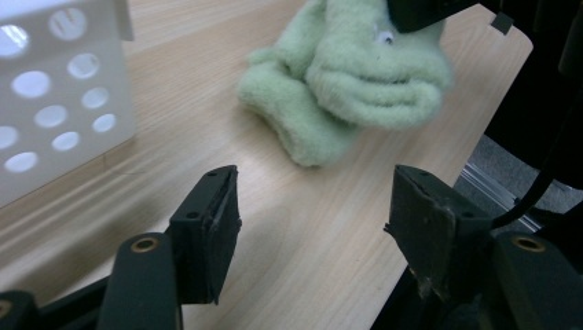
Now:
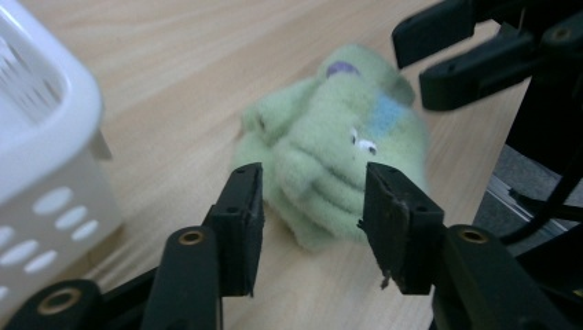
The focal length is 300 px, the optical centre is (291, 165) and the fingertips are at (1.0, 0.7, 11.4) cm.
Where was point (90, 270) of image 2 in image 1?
[103, 171]
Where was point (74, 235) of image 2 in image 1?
[96, 124]
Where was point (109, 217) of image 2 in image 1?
[125, 118]
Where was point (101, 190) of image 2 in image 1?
[121, 79]
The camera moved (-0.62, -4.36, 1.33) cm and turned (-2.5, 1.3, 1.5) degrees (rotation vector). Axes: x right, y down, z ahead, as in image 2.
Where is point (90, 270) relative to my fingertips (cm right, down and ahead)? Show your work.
Match in image 1: (103, 171)
Lens distortion: small
Corrected for the turn = (103, 171) rotated by (2.5, -1.3, -1.5) degrees = (93, 163)
Shift in y = 163 − 270 = -107 px
Pixels from centre = 163 − 165 = -2 px
Depth = (focal length × move down − pixels from centre × move ahead) ÷ shift = (300 × (-4.36) − (-2) × 1.33) ÷ (-107) = (-1308 − (-2.66)) ÷ (-107) = -1305.34 ÷ (-107) = 12.2 cm
Right of the camera = (x − centre x) × depth ÷ focal length = (90 − 291) × 12.2 ÷ 300 = -8.2 cm
Down from the camera = (y − centre y) × depth ÷ focal length = (270 − 165) × 12.2 ÷ 300 = 4.3 cm
Offset = (right, down, depth) − fingertips = (-8.2, 4.3, 12.2) − (1.0, 0.7, 11.4) = (-9.2, 3.6, 0.8) cm
Between the fingers? no
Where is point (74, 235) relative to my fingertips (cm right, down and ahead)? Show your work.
Match in image 1: (96, 124)
Lens distortion: small
Corrected for the turn = (96, 124) rotated by (2.5, -1.3, -1.5) degrees = (84, 115)
Shift in y = 115 − 235 = -120 px
Pixels from centre = 115 − 165 = -50 px
Depth = (focal length × move down − pixels from centre × move ahead) ÷ shift = (300 × (-4.36) − (-50) × 1.33) ÷ (-120) = (-1308 − (-66.5)) ÷ (-120) = -1241.5 ÷ (-120) = 10.3 cm
Right of the camera = (x − centre x) × depth ÷ focal length = (74 − 291) × 10.3 ÷ 300 = -7.5 cm
Down from the camera = (y − centre y) × depth ÷ focal length = (235 − 165) × 10.3 ÷ 300 = 2.4 cm
Offset = (right, down, depth) − fingertips = (-7.5, 2.4, 10.3) − (1.0, 0.7, 11.4) = (-8.5, 1.7, -1.1) cm
Between the fingers? no
